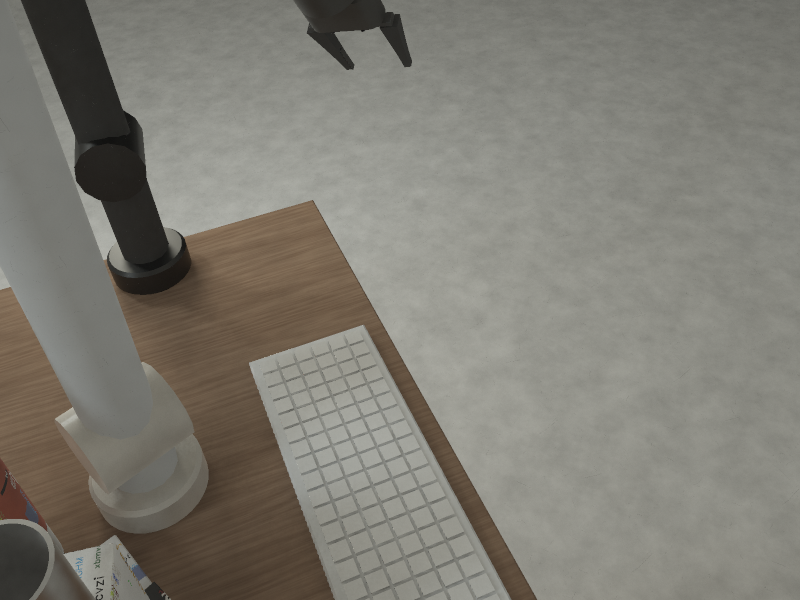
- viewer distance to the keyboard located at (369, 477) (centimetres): 72.0
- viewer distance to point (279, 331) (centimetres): 88.1
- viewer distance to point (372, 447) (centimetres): 74.1
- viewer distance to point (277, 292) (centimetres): 92.7
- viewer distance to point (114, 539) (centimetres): 67.9
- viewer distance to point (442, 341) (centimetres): 169.4
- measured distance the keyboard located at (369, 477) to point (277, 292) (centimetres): 29.2
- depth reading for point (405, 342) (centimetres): 169.9
